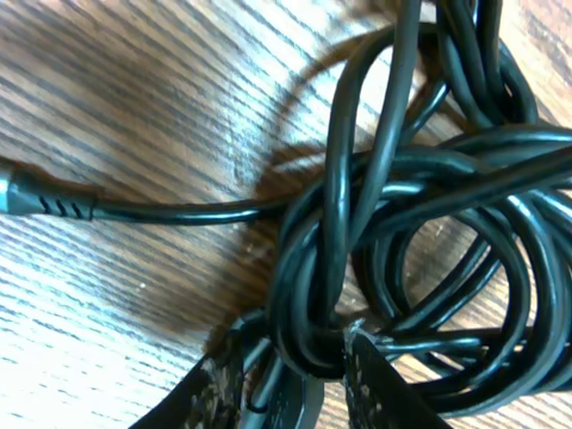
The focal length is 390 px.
[request] How far is the spot at (44,303) from where the picture was taken? Measure in cm.
[reply] 9.4cm
[request] How far is the spot at (84,172) from where the picture was taken? Measure in cm.
[reply] 9.0cm
[request] How far is the spot at (26,110) from where the picture was taken? Measure in cm.
[reply] 8.5cm
[request] How far is the spot at (99,238) from where the picture was taken? Measure in cm.
[reply] 9.4cm
[request] How far is the spot at (72,142) from where the picture was taken? Measure in cm.
[reply] 8.8cm
[request] How far is the spot at (493,201) from where the picture was taken? Measure in cm.
[reply] 8.4cm
[request] Work out how far the spot at (321,123) is from the camera's viewpoint. Measure in cm.
[reply] 10.0cm
[request] How far apart, point to point, are the spot at (44,303) and the spot at (493,201)? Measure in cm.
[reply] 10.7cm
